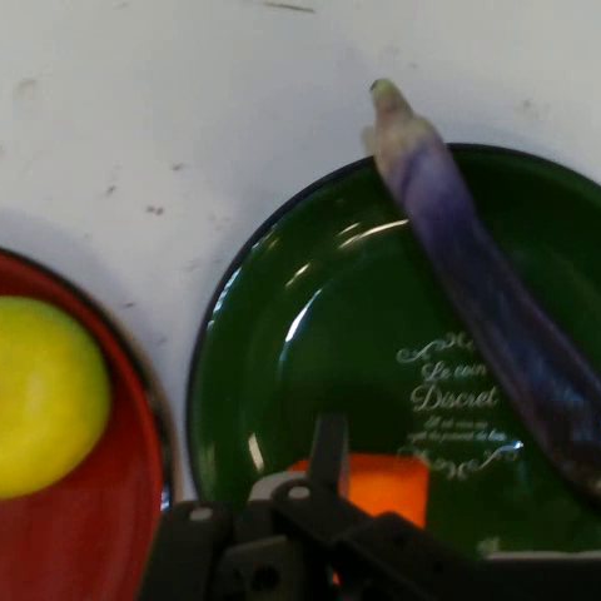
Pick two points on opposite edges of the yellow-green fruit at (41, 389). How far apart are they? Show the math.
Real span ≈ 7.9 cm
Edges: (41, 301), (41, 488)
Span in pixels = 488 - 301 = 187 px
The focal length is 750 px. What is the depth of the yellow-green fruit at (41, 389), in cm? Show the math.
Distance from the camera = focal length * real span / span in pixels = 750 * 7.9 / 187 = 31.7 cm
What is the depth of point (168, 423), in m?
0.357
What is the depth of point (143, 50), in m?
0.395
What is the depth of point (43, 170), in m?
0.387
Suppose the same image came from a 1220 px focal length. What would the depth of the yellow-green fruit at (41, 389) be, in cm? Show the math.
Distance from the camera = focal length * real span / span in pixels = 1220 * 7.9 / 187 = 51.5 cm
